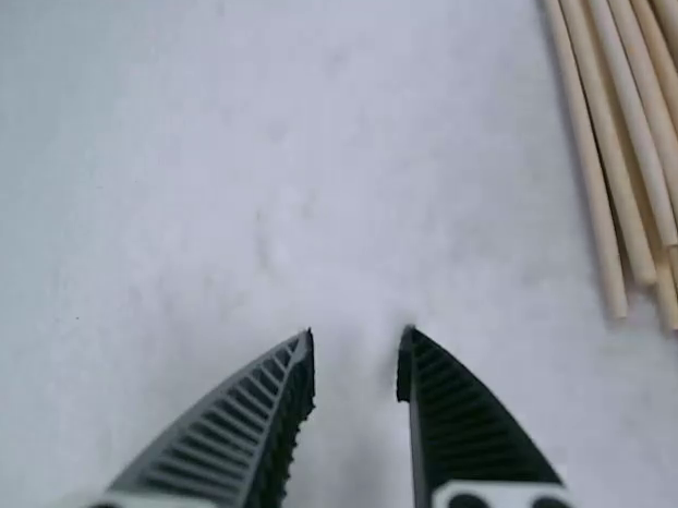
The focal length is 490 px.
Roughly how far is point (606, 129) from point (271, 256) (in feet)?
0.372

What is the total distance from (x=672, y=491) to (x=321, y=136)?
14.7 centimetres

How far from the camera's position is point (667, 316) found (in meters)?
0.132

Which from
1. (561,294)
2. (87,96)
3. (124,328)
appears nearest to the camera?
(561,294)

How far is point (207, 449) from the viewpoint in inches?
3.50

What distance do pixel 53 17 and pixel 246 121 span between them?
0.136 metres

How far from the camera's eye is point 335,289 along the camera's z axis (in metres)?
0.164

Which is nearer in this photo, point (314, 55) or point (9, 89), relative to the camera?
point (314, 55)

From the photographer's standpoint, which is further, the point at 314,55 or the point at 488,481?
the point at 314,55

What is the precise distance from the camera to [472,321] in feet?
0.488

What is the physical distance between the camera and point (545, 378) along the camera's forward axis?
0.461 ft

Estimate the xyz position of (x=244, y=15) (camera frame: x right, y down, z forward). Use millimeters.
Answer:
(-40, -101, 209)

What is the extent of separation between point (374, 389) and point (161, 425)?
0.075 m

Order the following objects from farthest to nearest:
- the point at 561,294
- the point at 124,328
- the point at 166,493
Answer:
the point at 124,328
the point at 561,294
the point at 166,493

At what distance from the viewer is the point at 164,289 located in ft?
0.599

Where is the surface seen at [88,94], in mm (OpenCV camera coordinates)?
(-113, -72, 222)

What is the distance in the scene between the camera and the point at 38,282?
20.0 cm

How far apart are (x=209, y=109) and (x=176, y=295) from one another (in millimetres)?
77

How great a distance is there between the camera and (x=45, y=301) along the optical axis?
197 mm

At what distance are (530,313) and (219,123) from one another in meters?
0.134

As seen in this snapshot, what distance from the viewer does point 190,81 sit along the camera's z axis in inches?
8.18

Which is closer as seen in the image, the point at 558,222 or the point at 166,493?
the point at 166,493

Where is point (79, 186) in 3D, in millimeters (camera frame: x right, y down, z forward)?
(-110, -28, 208)
